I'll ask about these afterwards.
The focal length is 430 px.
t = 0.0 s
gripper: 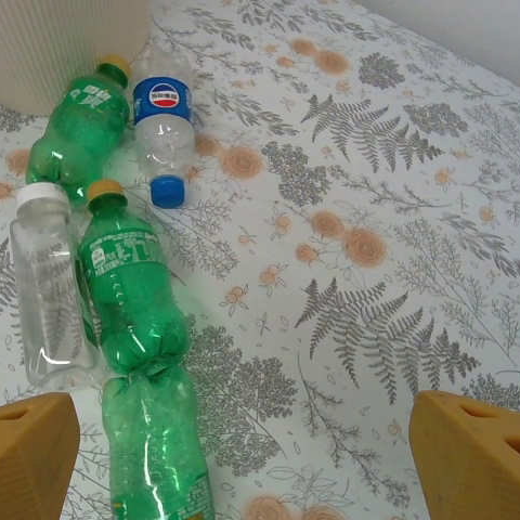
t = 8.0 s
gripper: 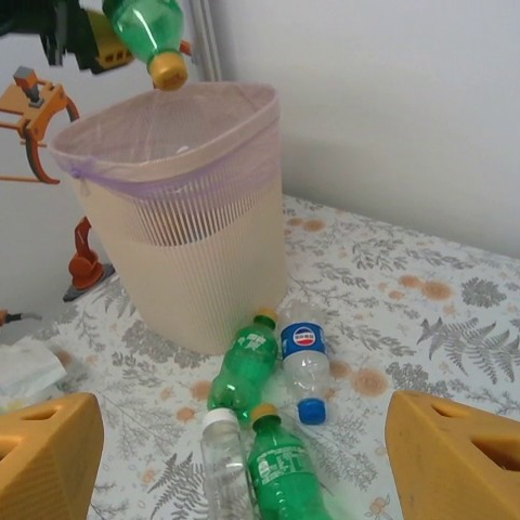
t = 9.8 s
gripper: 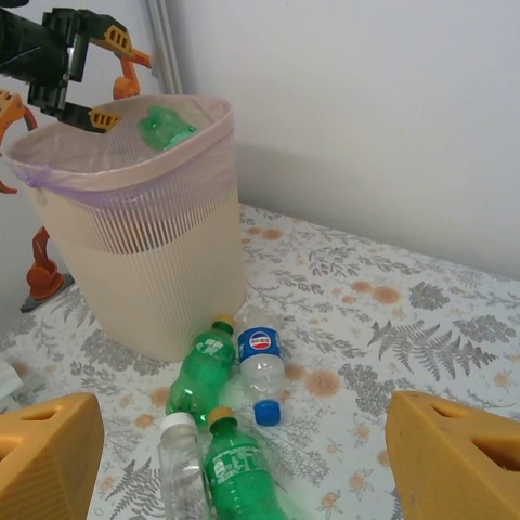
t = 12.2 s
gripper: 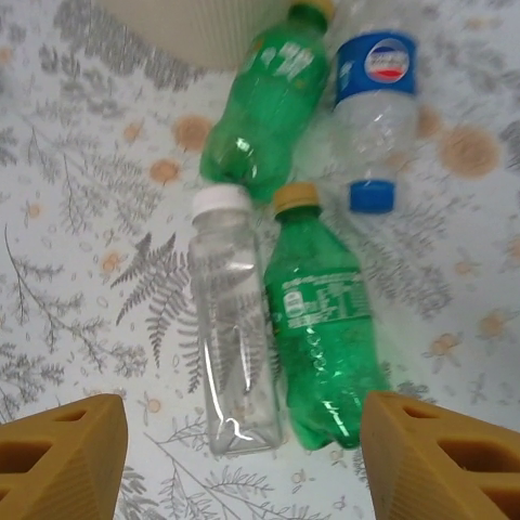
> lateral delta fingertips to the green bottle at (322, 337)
right 0.044 m
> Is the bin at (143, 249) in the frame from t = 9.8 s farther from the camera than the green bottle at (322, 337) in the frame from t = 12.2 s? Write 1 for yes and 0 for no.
1
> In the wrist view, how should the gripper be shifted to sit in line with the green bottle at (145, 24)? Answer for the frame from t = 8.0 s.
left 0.078 m, up 0.091 m
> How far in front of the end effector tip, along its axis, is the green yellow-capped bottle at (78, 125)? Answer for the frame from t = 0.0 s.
0.309 m
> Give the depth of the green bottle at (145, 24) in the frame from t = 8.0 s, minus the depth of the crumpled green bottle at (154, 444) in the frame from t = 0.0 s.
0.088 m
